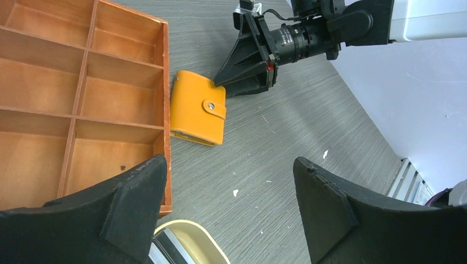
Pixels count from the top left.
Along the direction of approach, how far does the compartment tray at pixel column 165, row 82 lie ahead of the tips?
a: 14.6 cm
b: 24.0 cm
a
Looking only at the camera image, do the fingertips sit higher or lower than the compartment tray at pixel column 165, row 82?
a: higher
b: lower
b
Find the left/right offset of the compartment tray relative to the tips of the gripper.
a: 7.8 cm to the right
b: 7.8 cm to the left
b
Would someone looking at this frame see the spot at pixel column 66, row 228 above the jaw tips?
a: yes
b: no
b
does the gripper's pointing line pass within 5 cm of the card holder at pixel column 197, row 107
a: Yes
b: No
b
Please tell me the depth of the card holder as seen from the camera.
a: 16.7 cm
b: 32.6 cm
b
